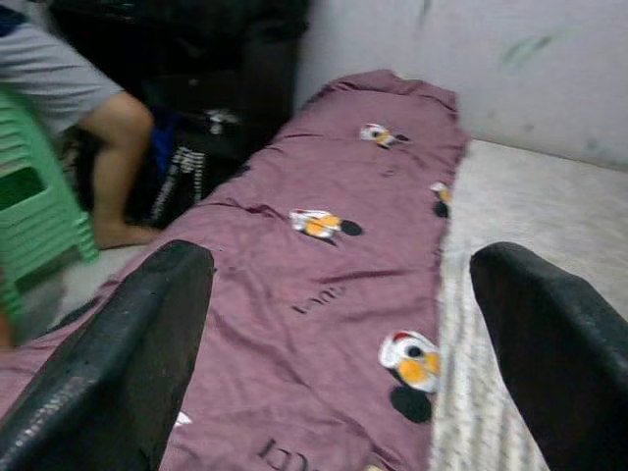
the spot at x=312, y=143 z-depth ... 102.8 cm
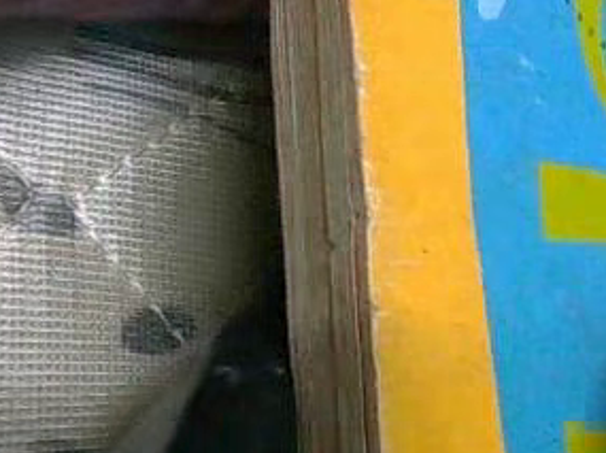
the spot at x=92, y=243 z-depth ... 10.1 cm
